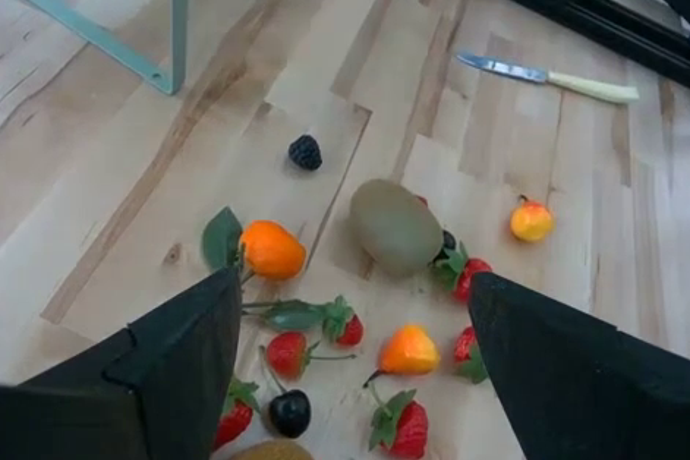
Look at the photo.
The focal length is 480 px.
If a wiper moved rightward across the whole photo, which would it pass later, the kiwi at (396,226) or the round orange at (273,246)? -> The kiwi.
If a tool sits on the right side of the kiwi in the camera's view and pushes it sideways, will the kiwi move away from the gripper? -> No.
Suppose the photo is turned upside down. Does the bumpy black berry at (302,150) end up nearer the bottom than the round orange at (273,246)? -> Yes.
